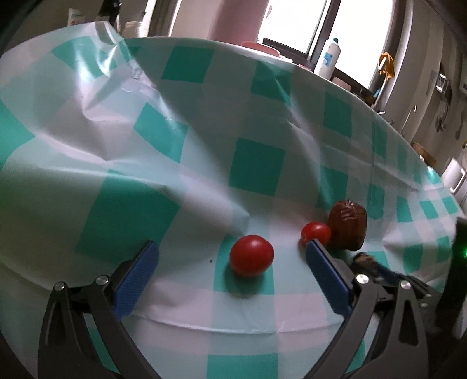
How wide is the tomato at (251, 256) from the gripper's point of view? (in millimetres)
I'd estimate 37 mm.

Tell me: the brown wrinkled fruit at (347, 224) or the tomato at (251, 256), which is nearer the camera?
The tomato is closest.

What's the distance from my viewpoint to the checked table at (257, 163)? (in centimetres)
It's roughly 20.0 cm from the lens.

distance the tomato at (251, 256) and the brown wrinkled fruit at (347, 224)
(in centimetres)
I'd say 12.2 cm.

